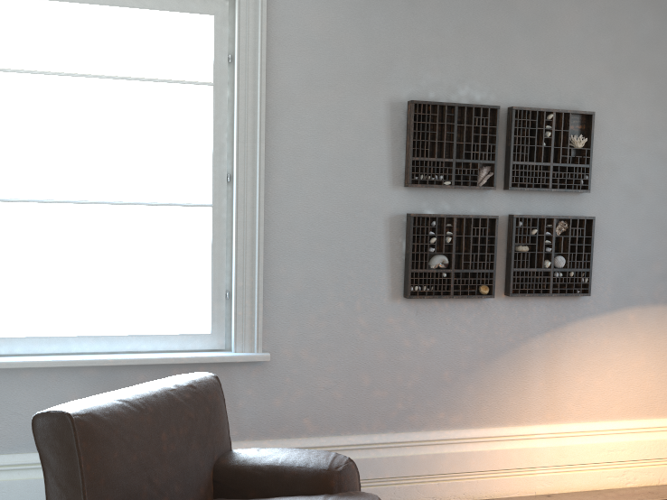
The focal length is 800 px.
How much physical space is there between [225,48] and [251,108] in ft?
1.01

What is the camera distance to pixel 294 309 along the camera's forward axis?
12.5 feet

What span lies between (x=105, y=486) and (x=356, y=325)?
171 centimetres

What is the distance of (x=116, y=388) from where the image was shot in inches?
141

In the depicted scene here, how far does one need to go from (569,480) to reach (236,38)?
110 inches

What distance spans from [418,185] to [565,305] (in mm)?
1044

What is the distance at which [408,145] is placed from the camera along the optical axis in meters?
3.87

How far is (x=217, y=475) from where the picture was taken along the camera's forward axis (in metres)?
2.90

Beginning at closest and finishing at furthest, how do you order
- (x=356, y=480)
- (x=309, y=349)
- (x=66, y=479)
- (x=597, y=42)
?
(x=66, y=479) → (x=356, y=480) → (x=309, y=349) → (x=597, y=42)

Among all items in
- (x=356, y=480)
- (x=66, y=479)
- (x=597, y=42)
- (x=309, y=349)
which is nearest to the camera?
(x=66, y=479)

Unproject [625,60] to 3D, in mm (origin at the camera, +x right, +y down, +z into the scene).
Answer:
(1543, -998, 4249)

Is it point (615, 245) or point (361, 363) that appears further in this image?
point (615, 245)

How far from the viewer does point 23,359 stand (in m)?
3.42

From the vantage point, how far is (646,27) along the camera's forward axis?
14.0ft

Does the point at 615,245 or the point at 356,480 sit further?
the point at 615,245

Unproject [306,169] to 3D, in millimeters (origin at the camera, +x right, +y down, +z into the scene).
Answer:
(-126, -381, 3795)

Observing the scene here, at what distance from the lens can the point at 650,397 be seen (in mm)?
4343

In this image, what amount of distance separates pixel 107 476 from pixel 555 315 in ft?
8.43

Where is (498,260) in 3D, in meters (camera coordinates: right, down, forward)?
(0.84, 0.05, 4.08)

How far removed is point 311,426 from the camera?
3832 millimetres

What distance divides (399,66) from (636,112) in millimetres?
1349

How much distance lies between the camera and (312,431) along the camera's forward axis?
3834 mm

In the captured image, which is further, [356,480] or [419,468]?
[419,468]
